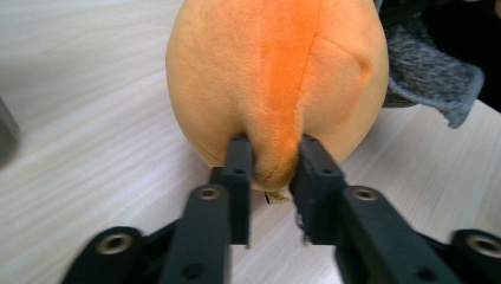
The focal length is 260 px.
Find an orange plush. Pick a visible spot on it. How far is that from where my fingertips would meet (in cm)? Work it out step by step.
Where the fingertips would meet: at (273, 156), depth ≈ 11.2 cm
Orange plush: at (277, 62), depth ≈ 8.0 cm
Ahead = object depth - fingertip depth = 8.0 - 11.2 = -3.2 cm
Right of the fingertips ≈ -0.2 cm
Down from the fingertips ≈ -3.1 cm
Total distance = sqrt(ahead^2 + right^2 + down^2) = sqrt((-3.2)^2 + (-0.2)^2 + (-3.1)^2) = 4.5 cm
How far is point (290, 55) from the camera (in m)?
0.08
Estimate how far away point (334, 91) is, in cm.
8.5
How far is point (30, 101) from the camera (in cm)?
17.8
